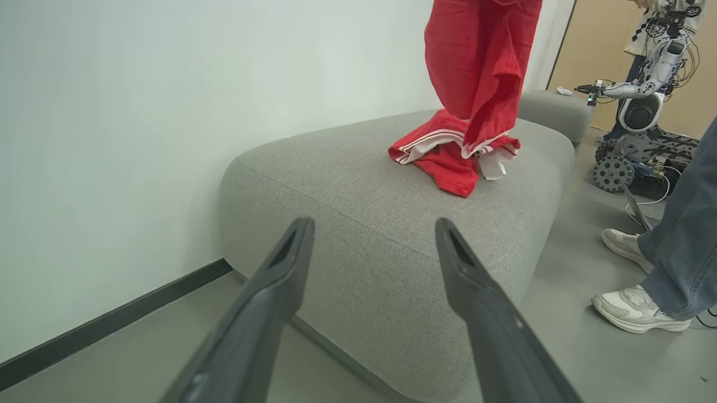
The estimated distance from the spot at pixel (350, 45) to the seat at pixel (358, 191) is 50.4 cm.
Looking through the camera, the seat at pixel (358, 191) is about 46.7 cm away.
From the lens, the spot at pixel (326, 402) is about 51.0 cm away.
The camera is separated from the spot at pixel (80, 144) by 45.0 cm.
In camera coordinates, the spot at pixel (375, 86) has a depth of 94.8 cm.
